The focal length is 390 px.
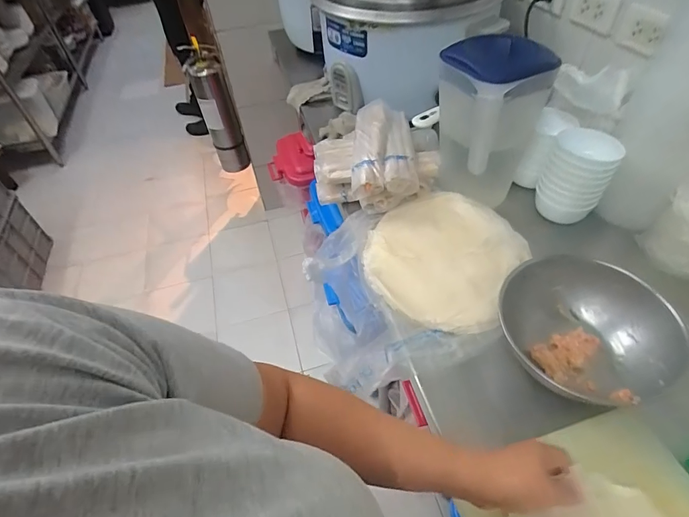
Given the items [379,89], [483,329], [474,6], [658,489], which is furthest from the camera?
[379,89]

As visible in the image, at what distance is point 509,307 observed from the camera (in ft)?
1.88

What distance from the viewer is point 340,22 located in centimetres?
86.7

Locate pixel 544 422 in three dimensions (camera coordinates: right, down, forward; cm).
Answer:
(25.3, 20.6, 48.0)

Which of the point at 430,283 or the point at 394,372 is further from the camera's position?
the point at 430,283

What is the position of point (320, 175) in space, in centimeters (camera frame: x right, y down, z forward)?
(-4.4, -16.2, 76.4)

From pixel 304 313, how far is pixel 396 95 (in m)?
0.97

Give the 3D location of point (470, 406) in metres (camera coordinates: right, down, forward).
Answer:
(0.169, 0.197, 0.513)

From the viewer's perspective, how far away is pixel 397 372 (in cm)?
53.6

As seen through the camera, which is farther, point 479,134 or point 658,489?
point 479,134

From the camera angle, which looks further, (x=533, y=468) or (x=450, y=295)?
(x=450, y=295)

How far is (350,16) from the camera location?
2.751 ft

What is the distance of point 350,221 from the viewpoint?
0.76 metres

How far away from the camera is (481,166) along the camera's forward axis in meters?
0.63

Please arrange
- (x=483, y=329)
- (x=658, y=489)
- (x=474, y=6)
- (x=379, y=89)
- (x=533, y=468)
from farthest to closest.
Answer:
(x=379, y=89)
(x=474, y=6)
(x=483, y=329)
(x=658, y=489)
(x=533, y=468)

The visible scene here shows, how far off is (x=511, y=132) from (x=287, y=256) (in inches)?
60.86

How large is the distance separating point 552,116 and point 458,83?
0.27 metres

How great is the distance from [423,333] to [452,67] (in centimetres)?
40.4

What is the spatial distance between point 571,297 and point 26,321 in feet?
2.05

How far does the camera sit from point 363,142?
29.90 inches

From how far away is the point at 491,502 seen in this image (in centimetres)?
36.0

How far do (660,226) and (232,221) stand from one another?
2092 mm

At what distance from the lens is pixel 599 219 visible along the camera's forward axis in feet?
2.33
